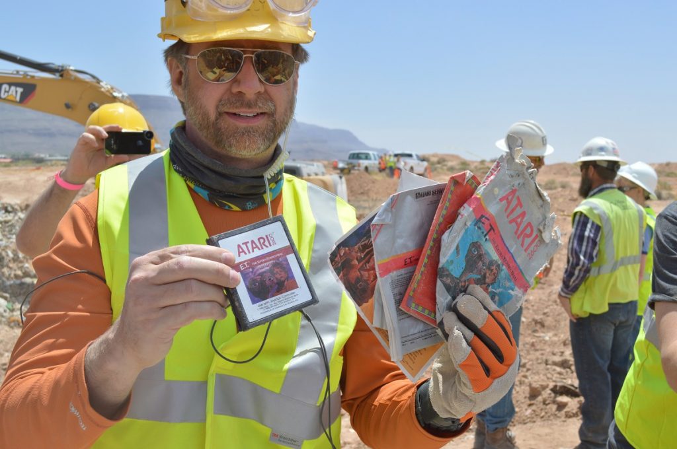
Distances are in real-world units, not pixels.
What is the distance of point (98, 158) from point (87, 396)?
2.02 meters

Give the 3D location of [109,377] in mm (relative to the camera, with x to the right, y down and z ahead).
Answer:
(-557, 372, 1423)

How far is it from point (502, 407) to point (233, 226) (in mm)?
3770

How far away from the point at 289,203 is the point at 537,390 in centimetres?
515

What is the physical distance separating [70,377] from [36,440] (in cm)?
20

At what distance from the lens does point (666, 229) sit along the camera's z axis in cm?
207

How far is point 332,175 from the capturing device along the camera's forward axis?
23.4 ft

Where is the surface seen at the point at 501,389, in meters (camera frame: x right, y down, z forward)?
(0.46, 0.47, 1.64)

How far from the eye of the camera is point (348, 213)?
7.40 feet

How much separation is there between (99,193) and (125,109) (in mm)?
2861

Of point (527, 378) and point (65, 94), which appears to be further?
point (65, 94)

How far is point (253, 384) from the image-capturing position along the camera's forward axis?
1.81 meters

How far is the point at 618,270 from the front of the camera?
493 cm

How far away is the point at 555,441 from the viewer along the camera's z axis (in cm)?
553

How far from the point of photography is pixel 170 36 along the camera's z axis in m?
2.10

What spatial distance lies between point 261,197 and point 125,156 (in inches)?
53.4

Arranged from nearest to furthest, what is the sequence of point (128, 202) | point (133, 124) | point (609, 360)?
point (128, 202) < point (133, 124) < point (609, 360)

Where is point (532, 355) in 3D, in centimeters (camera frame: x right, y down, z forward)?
(249, 168, 750)

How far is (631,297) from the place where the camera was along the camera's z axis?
494cm

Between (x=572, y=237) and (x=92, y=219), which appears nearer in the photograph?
(x=92, y=219)

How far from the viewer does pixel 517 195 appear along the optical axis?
175cm

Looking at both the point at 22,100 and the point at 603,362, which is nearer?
the point at 603,362

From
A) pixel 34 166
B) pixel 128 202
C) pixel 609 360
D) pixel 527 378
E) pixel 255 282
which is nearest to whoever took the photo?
pixel 255 282
